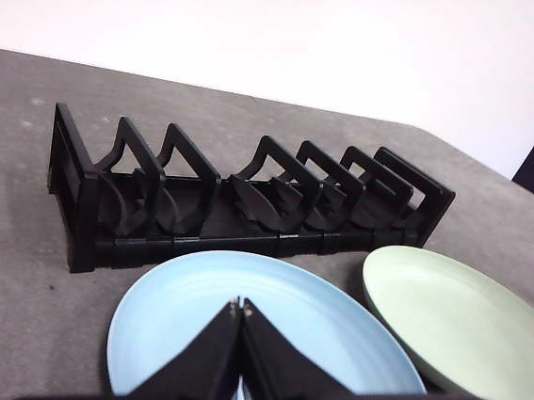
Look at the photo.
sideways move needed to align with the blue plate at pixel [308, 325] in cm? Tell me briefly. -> Just about 5.3 cm to the right.
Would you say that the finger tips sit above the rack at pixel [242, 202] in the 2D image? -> No.
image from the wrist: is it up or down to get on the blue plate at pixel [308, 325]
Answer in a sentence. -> Shift down, then it points at the blue plate at pixel [308, 325].
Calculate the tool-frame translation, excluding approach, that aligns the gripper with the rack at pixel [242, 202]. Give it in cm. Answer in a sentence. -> The sideways and vertical offset from the gripper's axis to the rack at pixel [242, 202] is 0.3 cm to the right and 5.9 cm down.
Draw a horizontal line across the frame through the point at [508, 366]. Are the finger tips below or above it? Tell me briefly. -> The finger tips appear above the point at [508, 366] in the frame.
